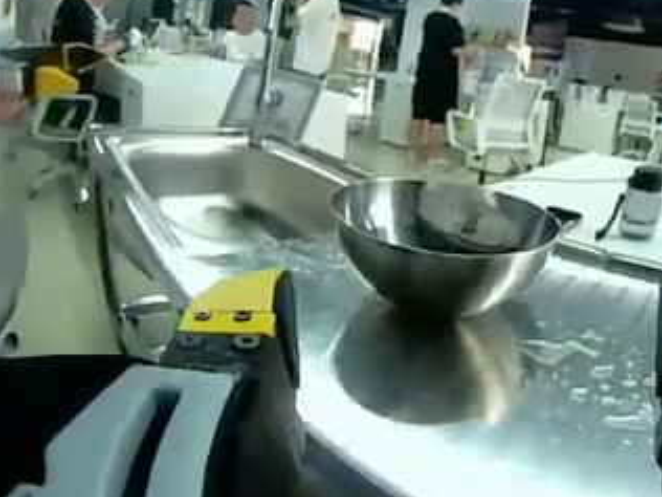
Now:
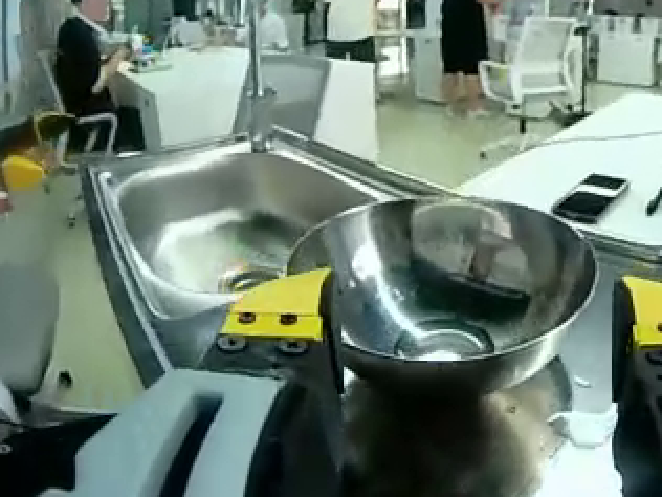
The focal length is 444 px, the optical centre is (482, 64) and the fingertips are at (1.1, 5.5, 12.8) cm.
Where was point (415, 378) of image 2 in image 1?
[424, 275]
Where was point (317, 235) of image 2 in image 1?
[338, 195]
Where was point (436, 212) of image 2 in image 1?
[441, 189]
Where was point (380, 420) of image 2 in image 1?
[382, 331]
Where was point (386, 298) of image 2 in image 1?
[394, 241]
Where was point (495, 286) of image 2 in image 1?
[480, 244]
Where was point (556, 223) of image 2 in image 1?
[531, 207]
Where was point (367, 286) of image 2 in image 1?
[379, 232]
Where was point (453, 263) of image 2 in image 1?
[449, 225]
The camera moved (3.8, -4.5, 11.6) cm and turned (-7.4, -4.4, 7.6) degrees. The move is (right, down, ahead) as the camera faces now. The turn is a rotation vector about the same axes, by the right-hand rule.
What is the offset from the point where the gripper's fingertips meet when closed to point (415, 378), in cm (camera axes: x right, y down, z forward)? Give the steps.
In image 1: (424, 275)
Lens distortion: too large to triangulate
Depth ≈ 17.5 cm
Right of the camera ≈ -3.3 cm
Down from the camera ≈ 15.3 cm
From the fingertips = (right, down, depth) − fingertips = (-3.3, 15.3, 17.5) − (1.1, 5.5, 12.8) = (-4.4, 9.8, 4.7) cm
Is that point where the fingertips would close? no
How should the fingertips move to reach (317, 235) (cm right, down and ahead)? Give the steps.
In image 1: (338, 195)
Lens distortion: too large to triangulate
Depth ≈ 28.3 cm
Right of the camera ≈ -11.7 cm
Down from the camera ≈ 12.2 cm
From the fingertips = (right, down, depth) − fingertips = (-11.7, 12.2, 28.3) − (1.1, 5.5, 12.8) = (-12.8, 6.7, 15.5) cm
Is that point where the fingertips would close? no
